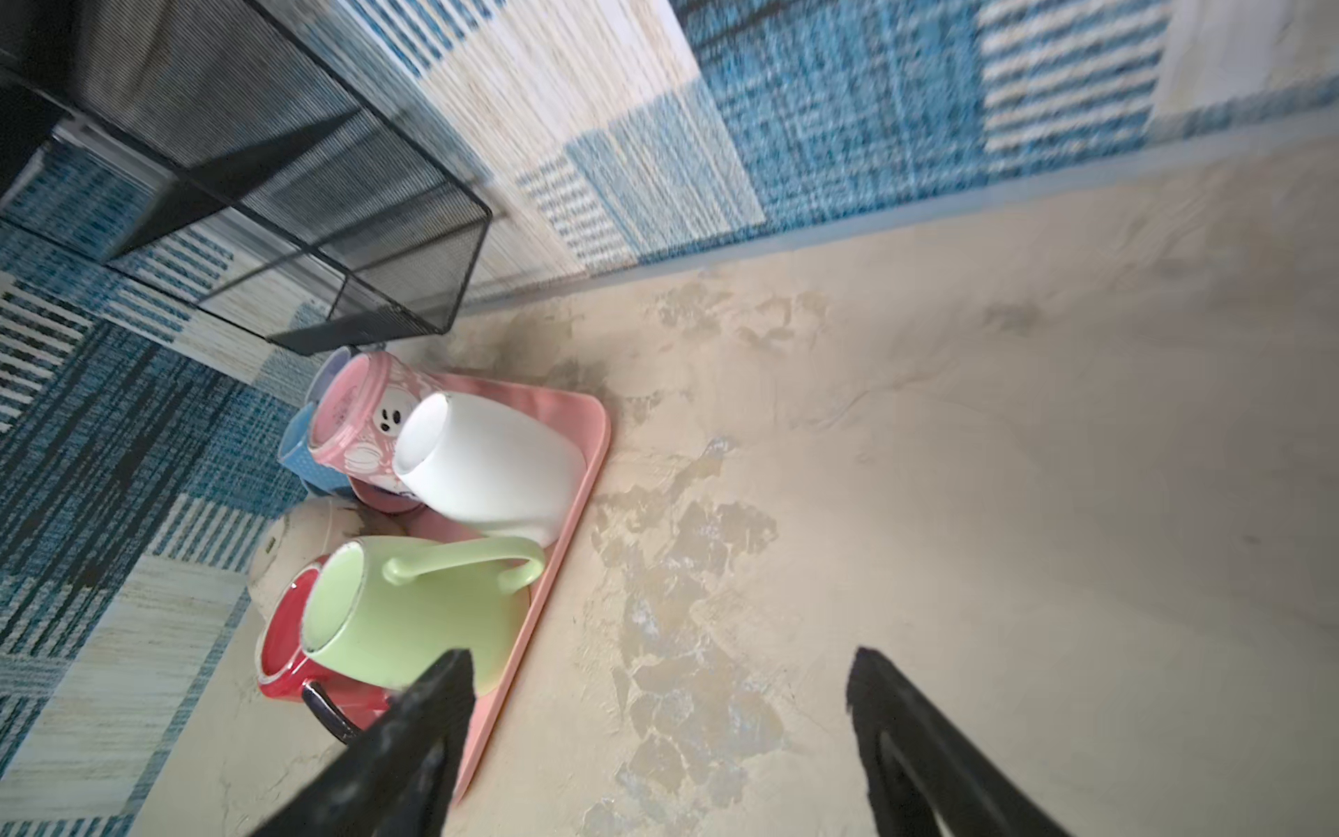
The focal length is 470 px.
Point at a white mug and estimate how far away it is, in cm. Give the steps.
Pixel: (485, 463)
Edge pixels: (402, 427), (571, 504)
Apparent size = √((571 - 402)² + (504 - 427)²) = 186 px
Real size ≈ 11.4 cm
Depth = focal length × real size / apparent size = 470 × 11.4 / 186 = 28.8 cm
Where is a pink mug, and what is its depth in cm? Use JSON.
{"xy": [374, 393], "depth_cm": 31.9}
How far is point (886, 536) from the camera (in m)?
0.217
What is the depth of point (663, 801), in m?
0.220
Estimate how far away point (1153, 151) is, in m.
0.237
